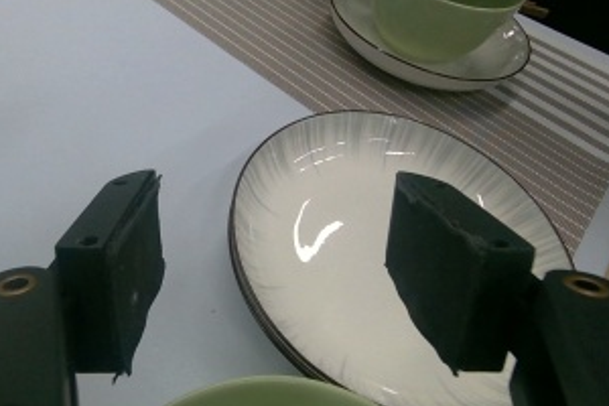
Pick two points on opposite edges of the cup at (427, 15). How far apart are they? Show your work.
Physical span: about 10.2 cm
Opposite edges: (374, 15), (512, 15)
Span in the image = 512 - 374 = 138 px
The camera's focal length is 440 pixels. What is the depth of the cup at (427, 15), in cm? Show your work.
Distance from the camera = focal length * physical span / span in the image = 440 * 10.2 / 138 = 32.5 cm
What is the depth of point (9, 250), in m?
0.230
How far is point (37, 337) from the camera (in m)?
0.061
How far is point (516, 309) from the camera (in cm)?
7.6
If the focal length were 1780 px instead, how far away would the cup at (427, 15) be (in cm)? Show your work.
Distance from the camera = focal length * physical span / span in the image = 1780 * 10.2 / 138 = 131.6 cm
